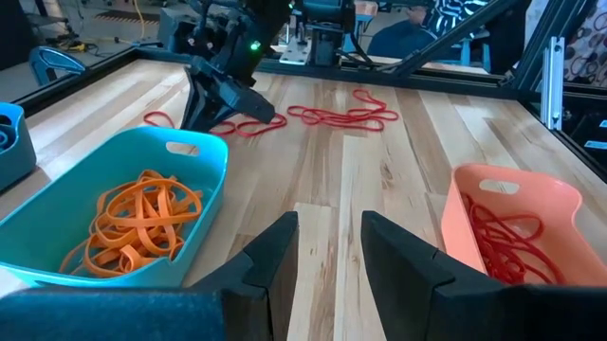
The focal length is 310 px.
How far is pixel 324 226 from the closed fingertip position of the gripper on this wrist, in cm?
17.1

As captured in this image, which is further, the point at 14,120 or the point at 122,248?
the point at 14,120

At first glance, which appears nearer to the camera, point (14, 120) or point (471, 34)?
point (14, 120)

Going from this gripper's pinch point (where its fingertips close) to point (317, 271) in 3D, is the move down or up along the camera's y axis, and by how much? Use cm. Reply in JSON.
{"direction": "down", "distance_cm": 5.8}

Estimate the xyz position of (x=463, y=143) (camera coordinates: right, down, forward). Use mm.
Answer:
(215, -40, 417)

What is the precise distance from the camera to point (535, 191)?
264mm

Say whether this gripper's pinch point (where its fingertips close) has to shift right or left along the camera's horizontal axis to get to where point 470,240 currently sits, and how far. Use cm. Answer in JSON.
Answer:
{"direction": "right", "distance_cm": 9.8}

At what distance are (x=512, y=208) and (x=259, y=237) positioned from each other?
280mm

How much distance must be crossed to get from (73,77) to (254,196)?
390mm

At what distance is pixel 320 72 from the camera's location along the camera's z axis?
0.569m

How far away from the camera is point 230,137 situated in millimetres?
389

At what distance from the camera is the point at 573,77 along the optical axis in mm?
2436

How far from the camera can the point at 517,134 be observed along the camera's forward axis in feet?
1.459

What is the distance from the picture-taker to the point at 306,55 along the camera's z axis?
592mm

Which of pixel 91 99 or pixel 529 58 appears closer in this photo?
pixel 91 99

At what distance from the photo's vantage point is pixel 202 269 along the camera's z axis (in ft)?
0.768

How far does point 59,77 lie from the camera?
0.488 meters

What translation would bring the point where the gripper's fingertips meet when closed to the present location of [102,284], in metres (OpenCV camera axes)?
(-0.113, 0.038, 0.045)

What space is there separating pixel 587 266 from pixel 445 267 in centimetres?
23.9

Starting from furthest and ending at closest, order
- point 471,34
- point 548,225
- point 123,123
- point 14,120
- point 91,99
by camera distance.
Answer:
point 471,34 > point 91,99 > point 123,123 > point 14,120 > point 548,225

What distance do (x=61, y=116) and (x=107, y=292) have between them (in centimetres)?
48.0

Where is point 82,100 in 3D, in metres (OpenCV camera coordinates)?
(-0.323, -0.105, 0.441)

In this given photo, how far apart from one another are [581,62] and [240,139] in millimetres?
3090

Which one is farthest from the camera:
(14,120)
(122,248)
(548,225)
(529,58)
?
(529,58)

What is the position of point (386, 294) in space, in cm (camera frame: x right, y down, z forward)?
(2.2, 3.3, 8.3)

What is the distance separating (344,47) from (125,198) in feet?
1.625

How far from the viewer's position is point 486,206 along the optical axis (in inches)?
11.09
